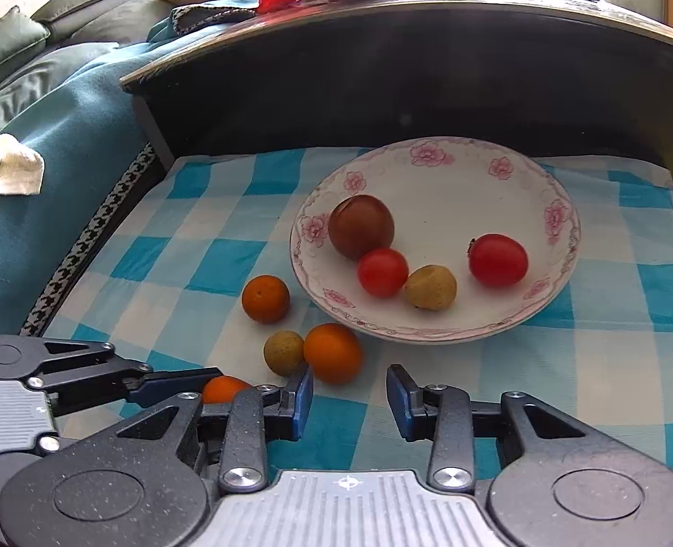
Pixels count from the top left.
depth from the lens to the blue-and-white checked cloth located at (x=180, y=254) approx. 303 millimetres
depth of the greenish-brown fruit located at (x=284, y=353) approx. 193 millimetres
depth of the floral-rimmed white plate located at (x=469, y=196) approx. 246 millimetres
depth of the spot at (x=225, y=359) approx. 221 millimetres
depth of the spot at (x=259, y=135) approx. 350 millimetres
